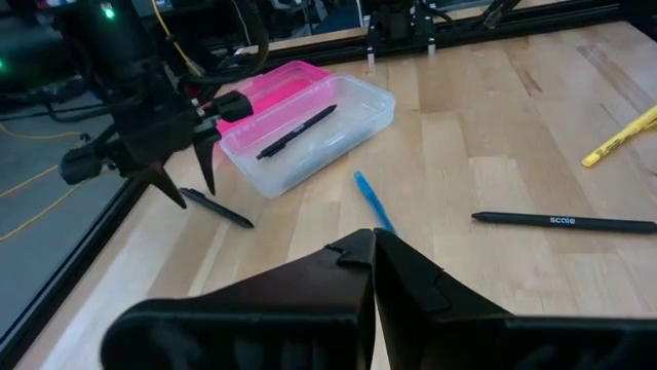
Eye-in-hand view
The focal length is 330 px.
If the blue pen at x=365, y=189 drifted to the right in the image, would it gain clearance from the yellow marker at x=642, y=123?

No

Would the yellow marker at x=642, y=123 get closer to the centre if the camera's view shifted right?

Yes

